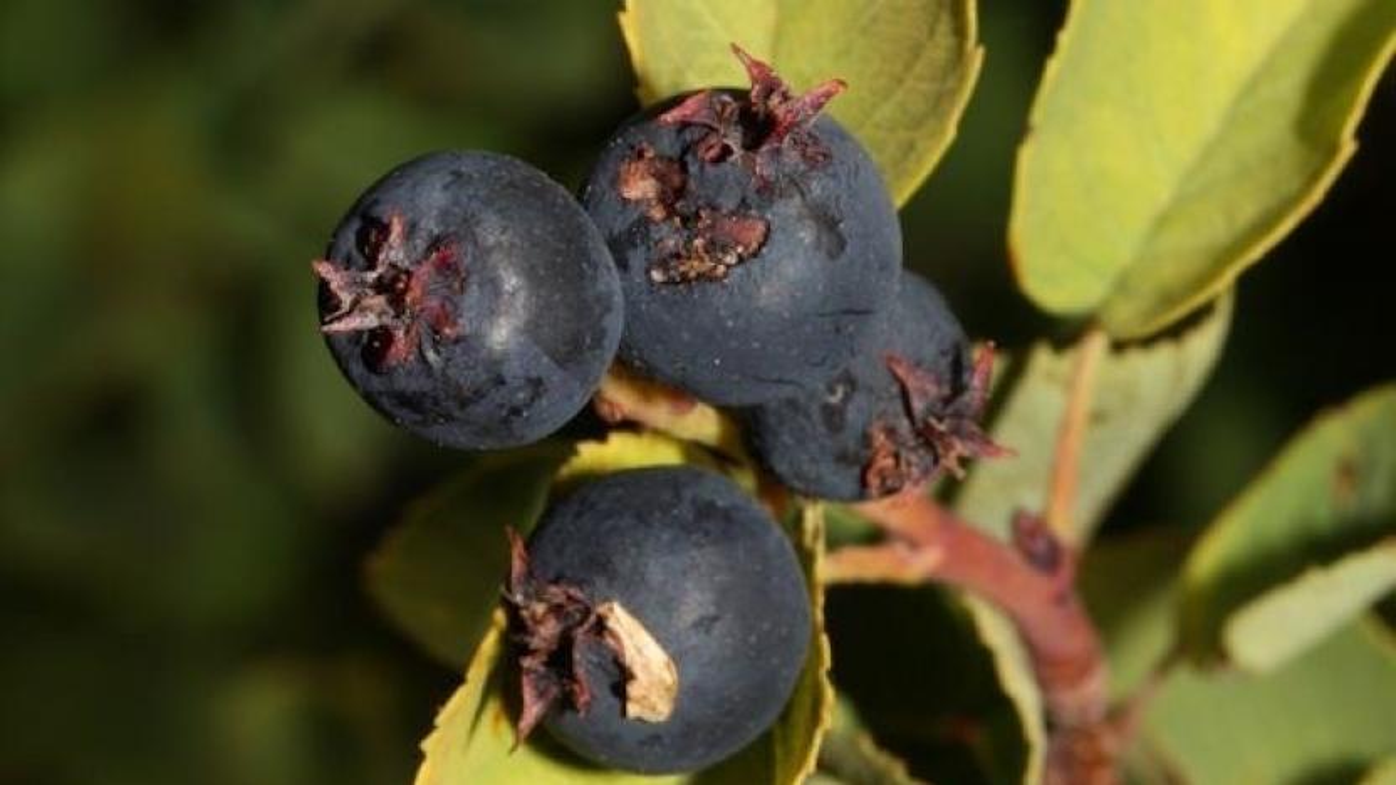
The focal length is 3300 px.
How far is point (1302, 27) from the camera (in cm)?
13.6
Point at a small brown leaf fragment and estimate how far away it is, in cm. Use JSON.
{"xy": [640, 665], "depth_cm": 11.2}
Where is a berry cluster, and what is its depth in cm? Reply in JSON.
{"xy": [692, 314], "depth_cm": 11.3}
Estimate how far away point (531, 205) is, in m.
0.110
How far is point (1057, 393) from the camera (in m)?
0.145
